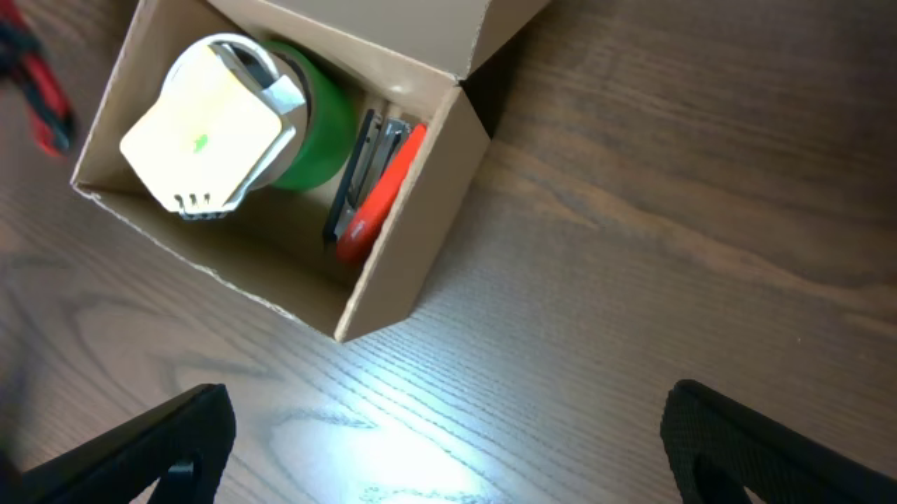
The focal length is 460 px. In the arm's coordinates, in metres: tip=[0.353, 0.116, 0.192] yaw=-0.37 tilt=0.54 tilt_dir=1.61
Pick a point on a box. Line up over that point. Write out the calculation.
Box: pixel (400, 48)
Going straight down, the gripper lands at: (519, 323)
Gap right in the image ~ -0.045 m
Gap up in the image ~ 0.135 m
Image right, in the arm's axes = (cos(yaw), sin(yaw)) = (cos(-0.37), sin(-0.37)) = (0.932, -0.362)
Image up, in the arm's axes = (-sin(yaw), cos(yaw)) = (0.362, 0.932)
Move = gap right * image right + gap up * image up = -0.045 * (0.932, -0.362) + 0.135 * (0.362, 0.932) = (0.007, 0.142) m
New position = tip + move = (0.353, 0.116) + (0.007, 0.142) = (0.360, 0.258) m
Distance to move = sqrt(0.007**2 + 0.142**2) = 0.142 m
Lined up to begin with (within 0.02 m)? 0.142 >= 0.02, so no
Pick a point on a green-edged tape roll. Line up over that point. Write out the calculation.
Green-edged tape roll: pixel (328, 142)
Going straight down, the gripper lands at: (519, 323)
Gap right in the image ~ -0.115 m
Gap up in the image ~ 0.115 m
Image right, in the arm's axes = (cos(yaw), sin(yaw)) = (cos(-0.37), sin(-0.37)) = (0.932, -0.362)
Image up, in the arm's axes = (-sin(yaw), cos(yaw)) = (0.362, 0.932)
Move = gap right * image right + gap up * image up = -0.115 * (0.932, -0.362) + 0.115 * (0.362, 0.932) = (-0.066, 0.149) m
New position = tip + move = (0.353, 0.116) + (-0.066, 0.149) = (0.287, 0.265) m
Distance to move = sqrt((-0.066)**2 + 0.149**2) = 0.163 m
Lined up to begin with (within 0.02 m)? 0.163 >= 0.02, so no
